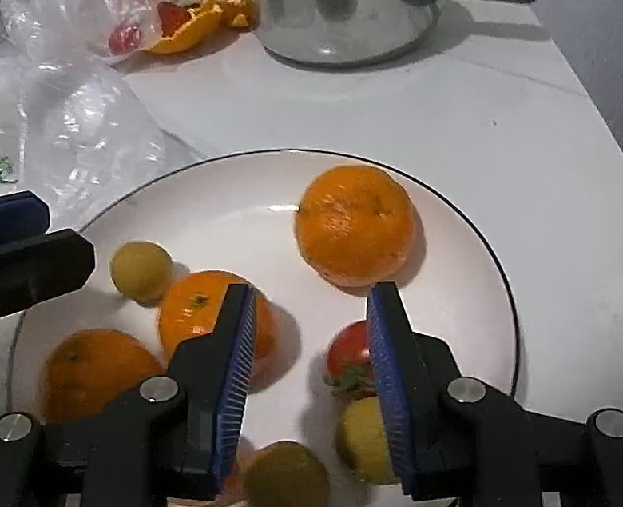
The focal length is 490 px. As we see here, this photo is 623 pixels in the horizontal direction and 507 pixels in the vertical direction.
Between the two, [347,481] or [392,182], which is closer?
[347,481]

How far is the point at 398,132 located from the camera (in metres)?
0.27

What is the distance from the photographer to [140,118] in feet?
0.72

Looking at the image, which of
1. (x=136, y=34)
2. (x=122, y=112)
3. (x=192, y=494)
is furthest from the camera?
(x=136, y=34)

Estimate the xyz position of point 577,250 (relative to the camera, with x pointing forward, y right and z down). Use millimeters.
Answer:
(195, 117, 3)

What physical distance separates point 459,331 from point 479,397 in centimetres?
8.5

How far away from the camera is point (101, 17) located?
0.33 meters

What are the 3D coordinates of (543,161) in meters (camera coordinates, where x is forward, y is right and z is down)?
(0.236, 0.123, -0.045)

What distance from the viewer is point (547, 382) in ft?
0.52

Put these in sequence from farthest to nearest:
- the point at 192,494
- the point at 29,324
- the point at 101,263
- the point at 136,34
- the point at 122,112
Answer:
the point at 136,34 → the point at 122,112 → the point at 101,263 → the point at 29,324 → the point at 192,494

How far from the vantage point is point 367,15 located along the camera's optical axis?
28.1cm

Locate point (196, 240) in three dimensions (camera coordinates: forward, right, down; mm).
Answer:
(214, -50, -5)

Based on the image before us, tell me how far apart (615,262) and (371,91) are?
0.602 feet

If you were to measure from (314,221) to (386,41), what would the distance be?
187 mm

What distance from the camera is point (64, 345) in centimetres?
14.2

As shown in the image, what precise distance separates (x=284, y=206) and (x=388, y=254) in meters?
0.06

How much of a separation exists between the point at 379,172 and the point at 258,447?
105 millimetres

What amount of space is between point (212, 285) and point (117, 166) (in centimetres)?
8.9

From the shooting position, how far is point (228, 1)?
1.204 ft

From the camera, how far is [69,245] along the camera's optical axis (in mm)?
129

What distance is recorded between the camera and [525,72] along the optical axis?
297mm

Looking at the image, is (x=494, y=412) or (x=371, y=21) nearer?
(x=494, y=412)
